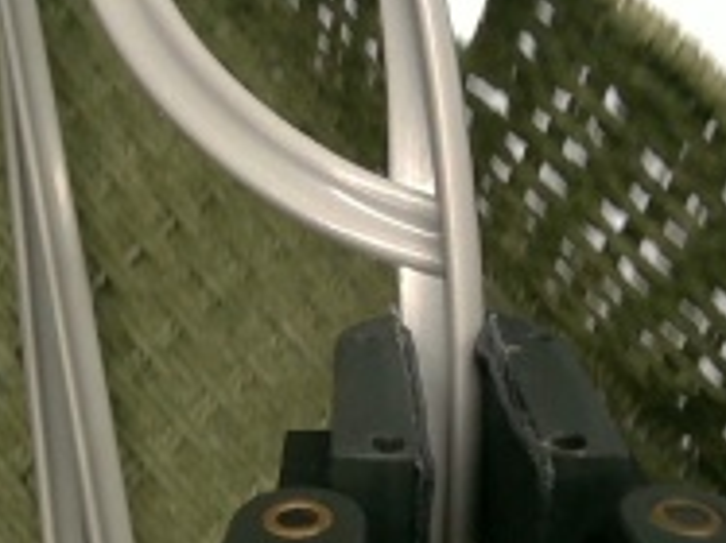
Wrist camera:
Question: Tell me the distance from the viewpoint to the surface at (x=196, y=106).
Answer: 9.7 cm

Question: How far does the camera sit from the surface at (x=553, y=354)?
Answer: 9.4 cm

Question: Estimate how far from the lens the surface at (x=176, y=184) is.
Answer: 24.5 cm

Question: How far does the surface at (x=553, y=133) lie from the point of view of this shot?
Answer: 18.1 cm

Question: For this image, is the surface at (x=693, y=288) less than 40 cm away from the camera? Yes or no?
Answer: yes

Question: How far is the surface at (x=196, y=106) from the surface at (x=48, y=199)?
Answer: 15.0 cm

